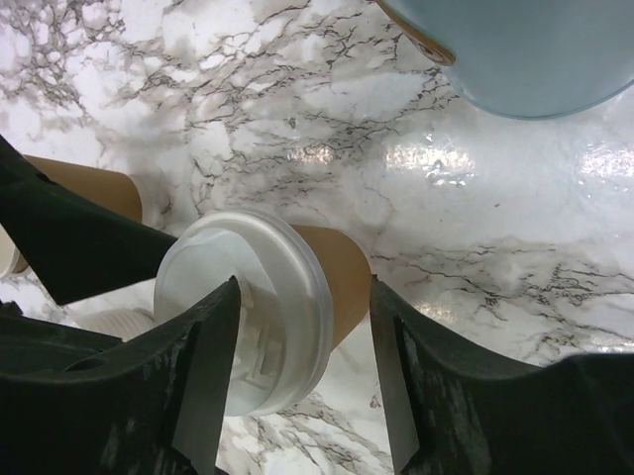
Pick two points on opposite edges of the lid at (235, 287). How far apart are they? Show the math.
True size ≈ 8.4 cm
Edge pixels: (190, 228), (312, 389)
Size in pixels = √((312 − 190)² + (389 − 228)²) = 202 px
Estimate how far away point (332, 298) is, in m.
0.151
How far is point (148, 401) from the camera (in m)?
0.070
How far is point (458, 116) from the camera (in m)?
0.200
